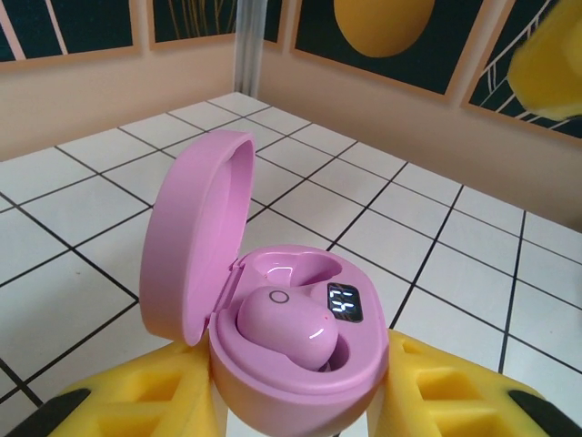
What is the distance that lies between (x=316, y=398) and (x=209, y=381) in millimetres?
21

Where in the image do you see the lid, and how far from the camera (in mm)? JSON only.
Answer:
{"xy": [195, 237], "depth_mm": 56}

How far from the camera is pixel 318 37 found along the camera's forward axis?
27.24 inches

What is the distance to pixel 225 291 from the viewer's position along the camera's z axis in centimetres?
8.5

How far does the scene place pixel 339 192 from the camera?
0.523 metres

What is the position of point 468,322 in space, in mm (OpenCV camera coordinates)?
(184, 104, 365)

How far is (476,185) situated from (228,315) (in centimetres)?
68.6

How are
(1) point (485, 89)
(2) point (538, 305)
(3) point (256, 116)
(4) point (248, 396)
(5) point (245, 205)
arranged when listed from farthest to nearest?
1. (3) point (256, 116)
2. (1) point (485, 89)
3. (2) point (538, 305)
4. (5) point (245, 205)
5. (4) point (248, 396)

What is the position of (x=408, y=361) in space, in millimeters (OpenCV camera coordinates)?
(24, 28, 70)

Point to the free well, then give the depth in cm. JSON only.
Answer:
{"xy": [300, 269], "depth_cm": 10.9}

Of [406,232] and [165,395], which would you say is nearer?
[165,395]

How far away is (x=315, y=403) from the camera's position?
2.44 inches

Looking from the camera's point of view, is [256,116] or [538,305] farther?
[256,116]

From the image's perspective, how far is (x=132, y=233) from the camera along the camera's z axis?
38.9cm

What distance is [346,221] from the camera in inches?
18.44

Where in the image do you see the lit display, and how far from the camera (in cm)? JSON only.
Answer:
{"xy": [344, 302], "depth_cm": 8.7}

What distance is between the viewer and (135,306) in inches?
12.54

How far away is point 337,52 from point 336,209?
1.202 ft

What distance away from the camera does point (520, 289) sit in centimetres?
41.9

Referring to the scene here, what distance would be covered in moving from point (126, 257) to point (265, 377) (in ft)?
1.112

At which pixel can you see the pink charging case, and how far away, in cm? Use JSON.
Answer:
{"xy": [300, 364], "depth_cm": 6.8}
